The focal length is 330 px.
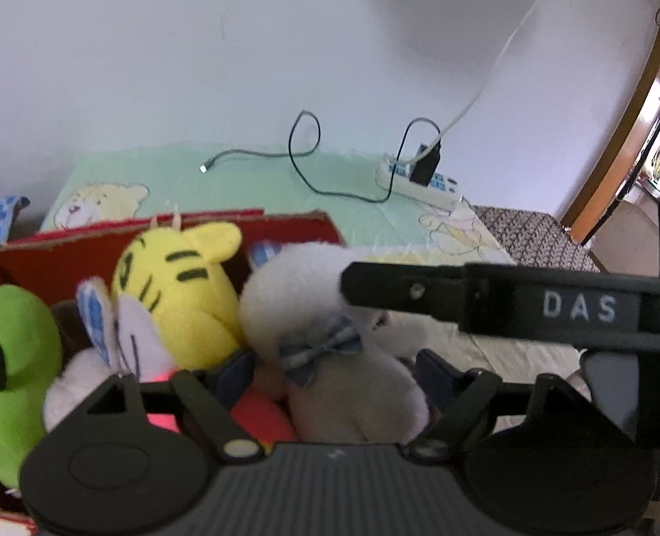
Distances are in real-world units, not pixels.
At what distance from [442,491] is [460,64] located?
2.461 feet

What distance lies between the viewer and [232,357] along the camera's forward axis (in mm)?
121

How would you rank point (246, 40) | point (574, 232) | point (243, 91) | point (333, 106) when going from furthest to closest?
point (574, 232) → point (333, 106) → point (243, 91) → point (246, 40)

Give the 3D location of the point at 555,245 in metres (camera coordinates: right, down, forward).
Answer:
(0.777, -0.083, 0.927)

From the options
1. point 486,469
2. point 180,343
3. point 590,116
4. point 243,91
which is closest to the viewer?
point 486,469

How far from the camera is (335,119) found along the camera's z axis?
593 mm

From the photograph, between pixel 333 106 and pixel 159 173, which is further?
pixel 333 106

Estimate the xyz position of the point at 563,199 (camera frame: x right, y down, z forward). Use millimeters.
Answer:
(974, -293, 1078)

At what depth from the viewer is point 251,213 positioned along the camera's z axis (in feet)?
0.783

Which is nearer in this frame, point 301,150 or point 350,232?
point 350,232

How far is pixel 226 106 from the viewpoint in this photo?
503mm

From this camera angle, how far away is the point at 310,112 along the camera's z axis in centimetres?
56.5

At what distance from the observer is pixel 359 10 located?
1.419ft

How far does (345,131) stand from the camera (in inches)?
24.40

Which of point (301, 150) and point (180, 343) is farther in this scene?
point (301, 150)

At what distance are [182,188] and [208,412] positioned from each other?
45.3 cm

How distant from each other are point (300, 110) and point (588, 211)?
4.391 ft

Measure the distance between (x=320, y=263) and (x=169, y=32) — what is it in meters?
0.499

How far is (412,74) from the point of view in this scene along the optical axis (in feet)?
1.827

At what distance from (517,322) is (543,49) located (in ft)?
2.967

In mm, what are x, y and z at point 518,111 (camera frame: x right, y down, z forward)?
(506, -426, 695)

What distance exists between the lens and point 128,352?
0.146 meters

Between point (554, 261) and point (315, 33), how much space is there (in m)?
0.908
